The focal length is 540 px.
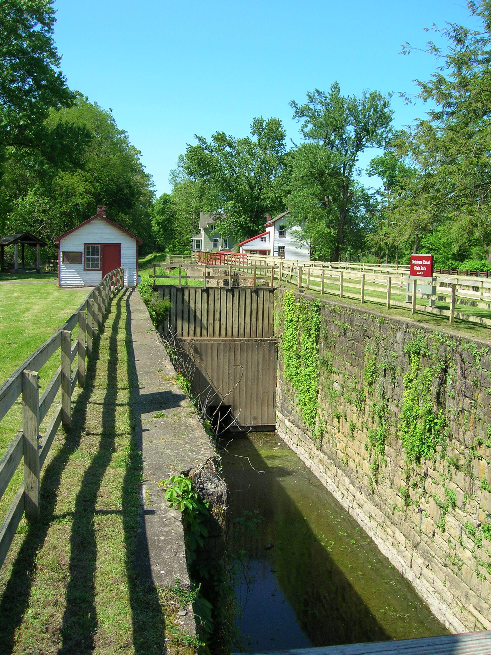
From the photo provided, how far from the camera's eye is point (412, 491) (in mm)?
9430

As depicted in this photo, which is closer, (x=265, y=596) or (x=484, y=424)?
(x=484, y=424)

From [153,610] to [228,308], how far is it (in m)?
16.8

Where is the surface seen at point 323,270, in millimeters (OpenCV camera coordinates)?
(2348, -1716, 16188)

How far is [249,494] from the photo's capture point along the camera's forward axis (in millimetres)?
13156

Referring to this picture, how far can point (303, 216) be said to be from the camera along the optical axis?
40.2 m

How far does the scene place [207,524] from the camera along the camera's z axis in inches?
178

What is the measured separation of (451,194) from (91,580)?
23.5 meters

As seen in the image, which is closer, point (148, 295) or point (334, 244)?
point (148, 295)

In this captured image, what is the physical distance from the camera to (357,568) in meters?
10.1

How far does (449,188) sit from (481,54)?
579cm

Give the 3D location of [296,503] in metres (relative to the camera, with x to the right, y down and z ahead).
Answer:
(1.22, 4.23, 12.93)

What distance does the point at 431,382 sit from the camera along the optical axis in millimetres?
8789

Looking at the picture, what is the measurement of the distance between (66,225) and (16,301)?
94.8ft

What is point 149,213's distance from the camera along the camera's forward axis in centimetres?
7219

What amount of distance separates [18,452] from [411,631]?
289 inches

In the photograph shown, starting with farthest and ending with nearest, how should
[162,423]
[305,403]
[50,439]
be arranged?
[305,403] → [162,423] → [50,439]

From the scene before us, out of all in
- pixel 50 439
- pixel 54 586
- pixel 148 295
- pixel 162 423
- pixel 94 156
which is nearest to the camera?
pixel 54 586

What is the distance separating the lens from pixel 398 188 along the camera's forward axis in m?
31.2

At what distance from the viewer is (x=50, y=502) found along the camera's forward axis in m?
4.06

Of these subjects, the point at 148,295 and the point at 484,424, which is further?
the point at 148,295

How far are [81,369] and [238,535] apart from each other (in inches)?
138

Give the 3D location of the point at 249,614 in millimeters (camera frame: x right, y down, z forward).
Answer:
(68, 4663, 8727)
